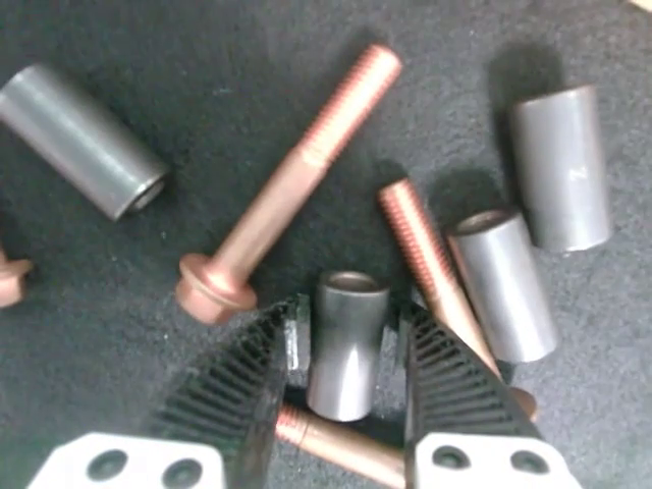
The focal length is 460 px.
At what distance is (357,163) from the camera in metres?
0.125

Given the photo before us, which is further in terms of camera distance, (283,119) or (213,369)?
(283,119)

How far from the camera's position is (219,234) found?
0.132 m

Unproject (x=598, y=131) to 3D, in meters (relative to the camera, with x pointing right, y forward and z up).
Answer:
(0.060, 0.106, 0.026)

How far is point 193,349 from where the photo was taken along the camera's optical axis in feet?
0.462

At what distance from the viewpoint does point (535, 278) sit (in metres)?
0.116

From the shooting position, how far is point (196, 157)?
0.127 metres

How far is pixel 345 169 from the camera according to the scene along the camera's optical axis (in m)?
0.126

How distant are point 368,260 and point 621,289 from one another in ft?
0.237

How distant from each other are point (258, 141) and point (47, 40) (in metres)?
0.061

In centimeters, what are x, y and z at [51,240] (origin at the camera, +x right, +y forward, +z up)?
(-8.3, 13.4, 0.1)

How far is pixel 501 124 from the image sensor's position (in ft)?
0.398

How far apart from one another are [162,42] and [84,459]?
99 millimetres

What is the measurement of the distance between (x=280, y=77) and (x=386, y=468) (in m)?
0.111

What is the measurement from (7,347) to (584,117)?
6.86 inches

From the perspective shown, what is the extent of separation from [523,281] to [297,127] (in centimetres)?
7.0

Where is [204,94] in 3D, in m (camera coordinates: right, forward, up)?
(-0.035, 0.123, 0.040)

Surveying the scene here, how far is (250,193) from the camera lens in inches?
5.07

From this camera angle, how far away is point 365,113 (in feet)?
0.375
